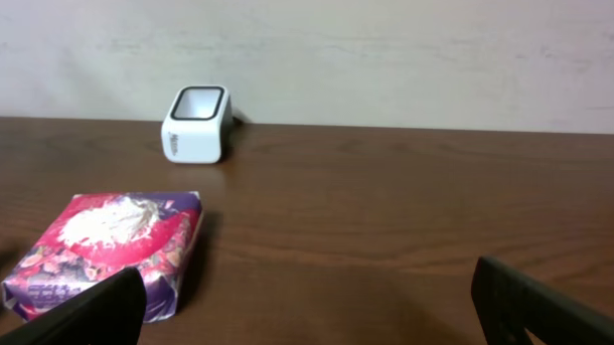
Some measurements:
Give the depth of the packet at column 109, row 244 relative to the camera. -> About 10.1 inches.
the depth at pixel column 228, row 209? -> About 15.6 inches.
is pixel column 549, row 90 more distant from the lens than pixel column 524, row 250
(Y/N) -> Y.
Pixel column 20, row 210 — depth? -> About 15.5 inches.
